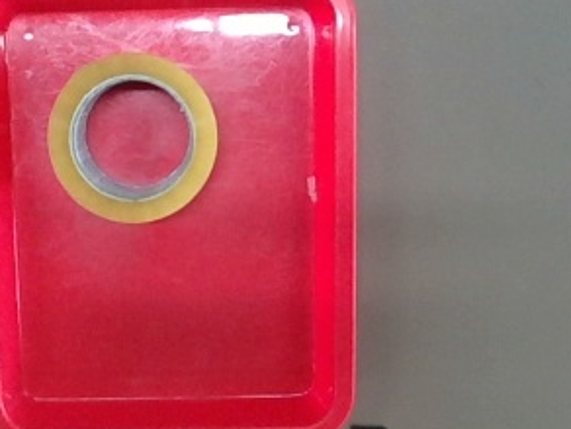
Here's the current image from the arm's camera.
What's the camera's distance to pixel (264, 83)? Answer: Roughly 0.541m
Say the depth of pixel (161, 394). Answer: Roughly 0.570m
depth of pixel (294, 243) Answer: Roughly 0.563m
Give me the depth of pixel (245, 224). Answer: Roughly 0.556m
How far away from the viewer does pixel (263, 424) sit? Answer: Roughly 0.560m
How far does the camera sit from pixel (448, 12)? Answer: Roughly 0.549m
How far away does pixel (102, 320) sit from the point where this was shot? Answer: Roughly 0.555m
